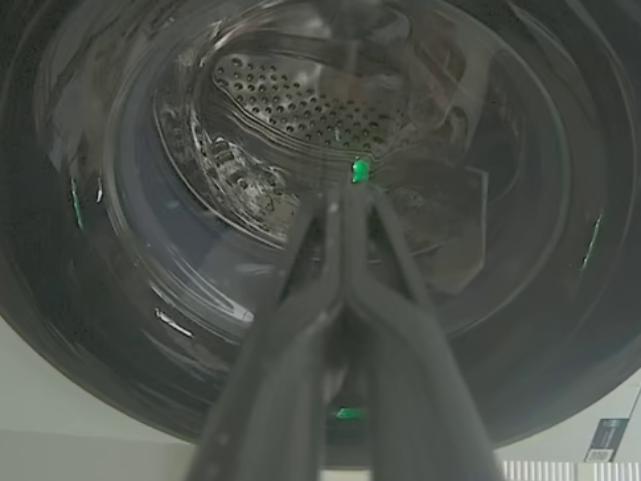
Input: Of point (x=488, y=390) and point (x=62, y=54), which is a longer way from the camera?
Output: Point (x=488, y=390).
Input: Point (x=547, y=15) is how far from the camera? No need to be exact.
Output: Roughly 0.33 m.
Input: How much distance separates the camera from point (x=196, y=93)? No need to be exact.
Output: Roughly 0.44 m.
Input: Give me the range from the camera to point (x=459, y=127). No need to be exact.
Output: Roughly 0.43 m.
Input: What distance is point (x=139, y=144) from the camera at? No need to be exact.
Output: Roughly 0.46 m.
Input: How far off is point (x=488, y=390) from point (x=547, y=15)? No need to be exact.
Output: Roughly 0.29 m.
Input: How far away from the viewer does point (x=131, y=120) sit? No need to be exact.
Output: Roughly 0.44 m.
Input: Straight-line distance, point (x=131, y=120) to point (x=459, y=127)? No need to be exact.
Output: Roughly 0.22 m.
